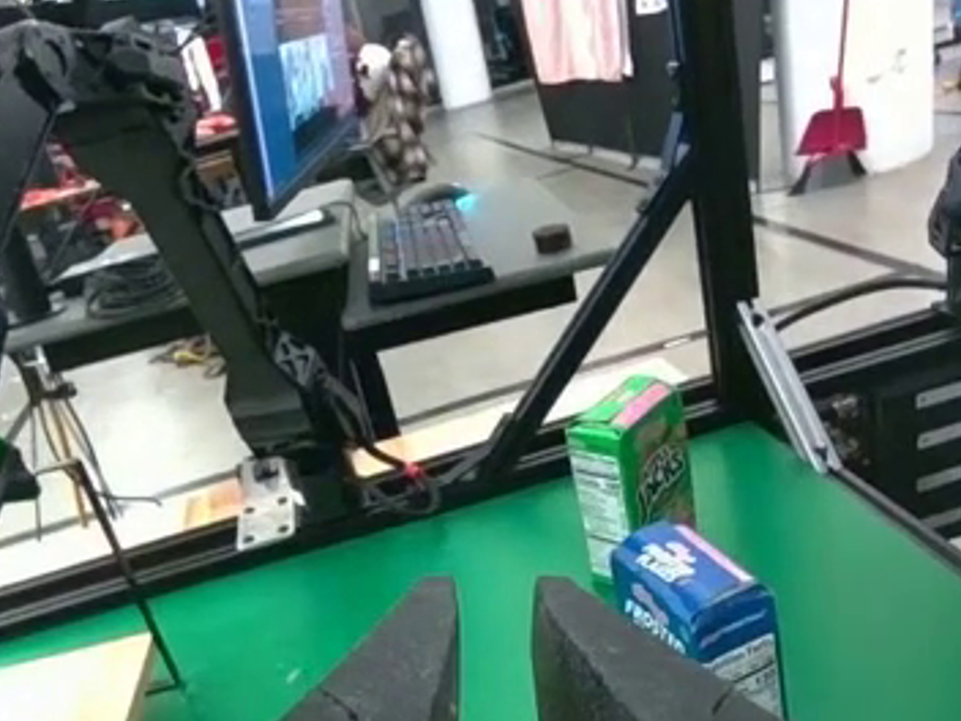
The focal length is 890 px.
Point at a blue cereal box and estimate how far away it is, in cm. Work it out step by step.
Position in the image: (694, 599)
Edges: (617, 546), (777, 650)
Span in pixels = sqrt((777 - 617)^2 + (650 - 546)^2) = 191 px
Real span: about 8.3 cm
Distance from the camera = focal length * real span / span in pixels = 890 * 8.3 / 191 = 38.7 cm
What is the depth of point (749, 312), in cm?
71.9
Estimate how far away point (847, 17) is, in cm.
394.5
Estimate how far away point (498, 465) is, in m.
0.741
